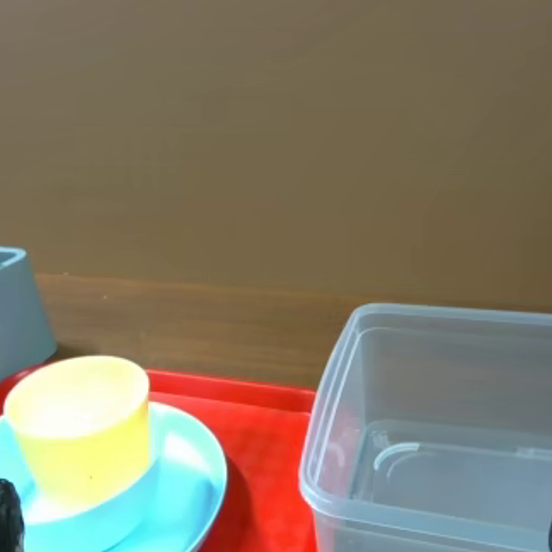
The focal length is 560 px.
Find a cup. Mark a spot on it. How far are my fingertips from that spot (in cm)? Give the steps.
Where the fingertips would meet: at (284, 508), depth ≈ 9.5 cm
Cup: at (77, 406), depth ≈ 29.8 cm
Forward = object depth - fingertip depth = 29.8 - 9.5 = 20.3 cm
Right of the fingertips ≈ -11.3 cm
Down from the fingertips ≈ 2.0 cm
Straight-line distance = √(forward² + right² + down²) = √(20.3² + (-11.3)² + 2.0²) = 23.3 cm
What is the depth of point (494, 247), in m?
0.568
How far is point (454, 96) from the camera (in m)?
0.518
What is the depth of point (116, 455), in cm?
28.6
